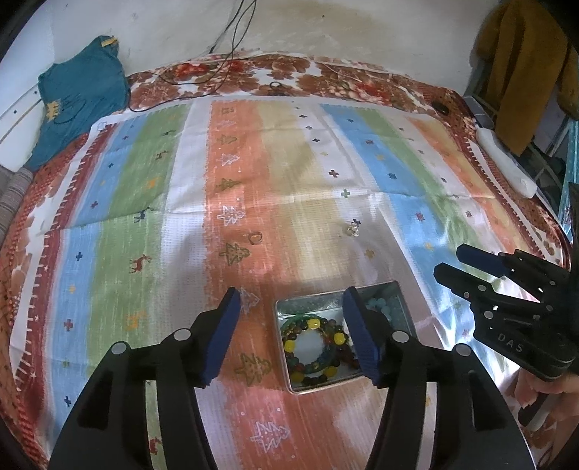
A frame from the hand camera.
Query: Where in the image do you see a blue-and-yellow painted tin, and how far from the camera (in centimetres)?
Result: I don't see a blue-and-yellow painted tin.
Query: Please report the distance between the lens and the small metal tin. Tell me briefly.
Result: The depth of the small metal tin is 22.6 centimeters.
